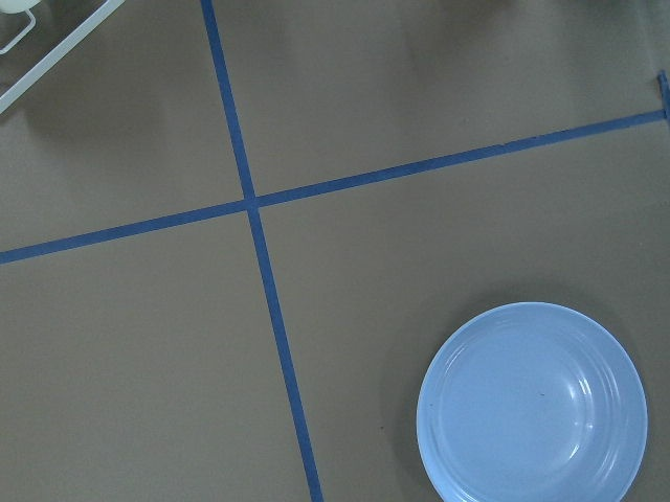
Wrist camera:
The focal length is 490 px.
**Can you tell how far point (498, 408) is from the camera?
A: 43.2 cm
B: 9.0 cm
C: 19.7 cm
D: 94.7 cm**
A

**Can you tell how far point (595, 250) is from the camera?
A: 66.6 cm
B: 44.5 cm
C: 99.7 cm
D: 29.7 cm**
B

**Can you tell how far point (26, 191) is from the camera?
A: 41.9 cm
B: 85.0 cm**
A

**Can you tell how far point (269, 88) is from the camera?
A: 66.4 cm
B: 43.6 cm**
B

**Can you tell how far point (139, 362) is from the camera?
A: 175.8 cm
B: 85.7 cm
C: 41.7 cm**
C

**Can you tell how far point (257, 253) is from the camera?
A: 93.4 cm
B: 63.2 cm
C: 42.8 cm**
C

